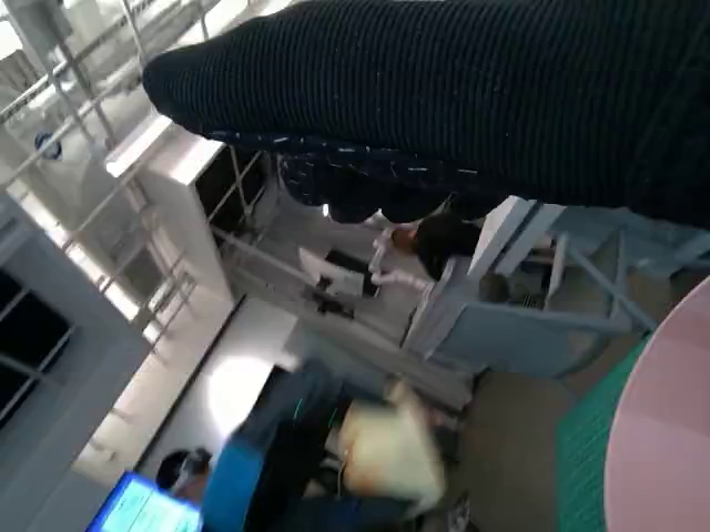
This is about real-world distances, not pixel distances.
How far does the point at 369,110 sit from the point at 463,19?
0.058 feet

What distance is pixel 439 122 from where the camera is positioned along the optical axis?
0.216 ft

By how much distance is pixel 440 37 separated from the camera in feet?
0.206

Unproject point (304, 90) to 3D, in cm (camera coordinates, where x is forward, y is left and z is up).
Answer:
(7.0, 0.8, 2.8)

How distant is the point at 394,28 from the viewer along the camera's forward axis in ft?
0.213

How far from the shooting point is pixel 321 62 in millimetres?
68

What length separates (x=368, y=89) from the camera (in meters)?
0.067

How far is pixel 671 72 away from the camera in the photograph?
52 mm

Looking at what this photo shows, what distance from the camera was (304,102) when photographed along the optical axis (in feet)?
0.233

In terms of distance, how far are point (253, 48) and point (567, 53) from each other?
0.155ft

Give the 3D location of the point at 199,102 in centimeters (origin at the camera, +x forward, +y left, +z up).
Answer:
(7.8, 2.7, 2.8)

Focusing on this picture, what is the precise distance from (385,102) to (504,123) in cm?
1.8

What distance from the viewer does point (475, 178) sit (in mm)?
70

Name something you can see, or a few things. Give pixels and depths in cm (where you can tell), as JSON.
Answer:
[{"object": "glove", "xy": [466, 100], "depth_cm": 6.4}, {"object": "person", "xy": [427, 237]}]
